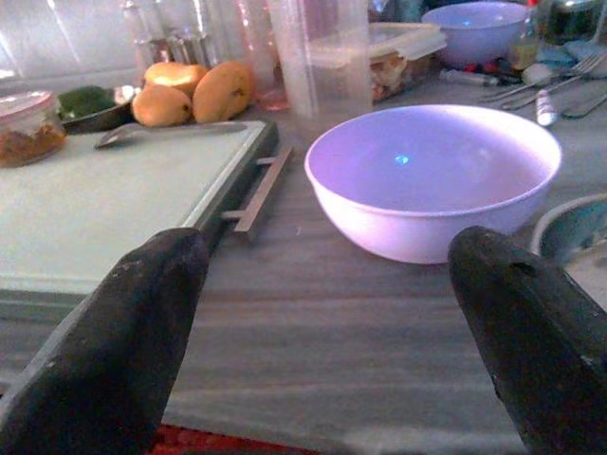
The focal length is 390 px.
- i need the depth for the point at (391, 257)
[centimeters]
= 21.6
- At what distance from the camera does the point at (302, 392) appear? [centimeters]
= 18.3
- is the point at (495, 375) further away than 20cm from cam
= No
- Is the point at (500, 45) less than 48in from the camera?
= Yes
